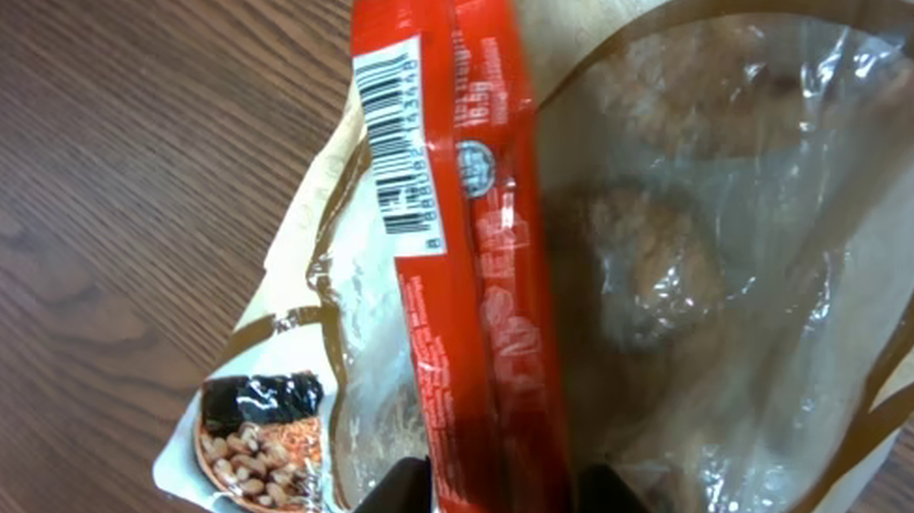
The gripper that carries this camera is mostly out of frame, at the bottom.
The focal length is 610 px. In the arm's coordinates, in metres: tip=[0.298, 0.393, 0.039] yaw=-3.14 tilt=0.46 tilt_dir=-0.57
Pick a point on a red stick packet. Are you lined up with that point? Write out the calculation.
Red stick packet: pixel (437, 53)
Where the gripper would land: (508, 491)
Error right in the picture ~ -0.004 m
Error up in the picture ~ 0.063 m
Picture right, in the arm's axes = (cos(yaw), sin(yaw)) = (cos(-3.14), sin(-3.14)) = (-1.000, -0.002)
Picture up, in the arm's axes = (-sin(yaw), cos(yaw)) = (0.002, -1.000)
Move = error right * picture right + error up * picture up = -0.004 * (-1.000, -0.002) + 0.063 * (0.002, -1.000) = (0.004, -0.063) m
Goal = tip + move = (0.298, 0.393) + (0.004, -0.063) = (0.302, 0.330) m
Length of the move = sqrt(0.004**2 + (-0.063)**2) = 0.063 m
Lined up (within 0.02 m)? 0.063 >= 0.02, so no
